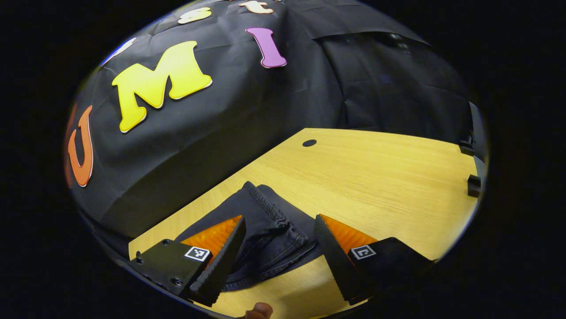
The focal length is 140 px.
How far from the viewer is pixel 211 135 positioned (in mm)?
430

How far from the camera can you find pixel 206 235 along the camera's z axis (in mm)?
91

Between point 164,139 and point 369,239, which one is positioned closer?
point 369,239

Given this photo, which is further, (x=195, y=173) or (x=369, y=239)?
(x=195, y=173)

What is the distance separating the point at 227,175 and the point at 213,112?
0.262m

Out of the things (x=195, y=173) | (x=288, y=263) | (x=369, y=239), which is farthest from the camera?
(x=195, y=173)

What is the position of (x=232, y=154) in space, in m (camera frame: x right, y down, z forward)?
(-0.183, -0.033, 0.500)

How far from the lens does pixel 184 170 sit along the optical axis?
0.391 metres

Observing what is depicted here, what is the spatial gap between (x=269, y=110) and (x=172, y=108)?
389mm

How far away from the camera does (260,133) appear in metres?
0.563

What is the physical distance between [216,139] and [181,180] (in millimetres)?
207

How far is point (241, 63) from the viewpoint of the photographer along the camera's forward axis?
15.91 inches

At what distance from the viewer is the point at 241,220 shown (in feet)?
0.430

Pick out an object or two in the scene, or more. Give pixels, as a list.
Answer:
- light wooden table [376, 177]

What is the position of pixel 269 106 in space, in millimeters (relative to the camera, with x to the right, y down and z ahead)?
(-55, -269, 556)

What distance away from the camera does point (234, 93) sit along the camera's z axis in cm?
43.6

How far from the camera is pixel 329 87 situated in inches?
26.65

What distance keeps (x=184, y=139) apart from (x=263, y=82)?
0.397 m
